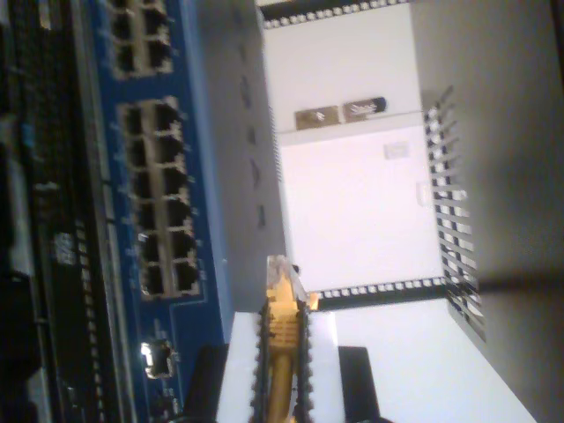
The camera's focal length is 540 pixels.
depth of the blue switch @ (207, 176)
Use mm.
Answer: Roughly 234 mm.
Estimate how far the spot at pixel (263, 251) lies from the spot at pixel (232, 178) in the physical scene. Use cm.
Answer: Looks like 7.7 cm.
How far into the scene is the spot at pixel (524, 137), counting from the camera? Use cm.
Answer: The camera is 31.4 cm from the spot at pixel (524, 137).
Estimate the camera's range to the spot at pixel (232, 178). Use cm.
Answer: Maybe 27.8 cm.
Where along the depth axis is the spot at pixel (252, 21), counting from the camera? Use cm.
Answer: Roughly 42.0 cm from the viewpoint.
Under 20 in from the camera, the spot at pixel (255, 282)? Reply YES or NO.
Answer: YES
